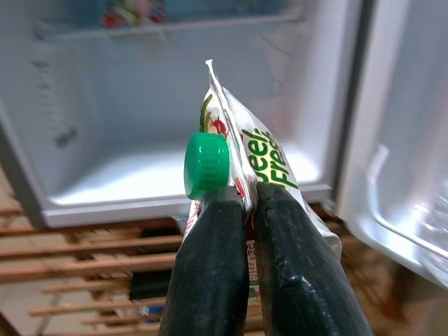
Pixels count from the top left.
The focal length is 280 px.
Now find how far the green-capped juice pouch seen at (241, 158) is from the point at (113, 168).
(a) 84.1 cm (b) 40.1 cm (c) 19.1 cm
(b) 40.1 cm
Tell me how far into the scene the green-capped juice pouch seen at (241, 158) sits, measured from the camera.
(a) 6.2 cm (b) 17.9 cm (c) 10.5 cm
(c) 10.5 cm
Give me the depth of the point at (239, 168).
(a) 71.2 cm (b) 10.4 cm (c) 19.7 cm (d) 37.5 cm
(b) 10.4 cm
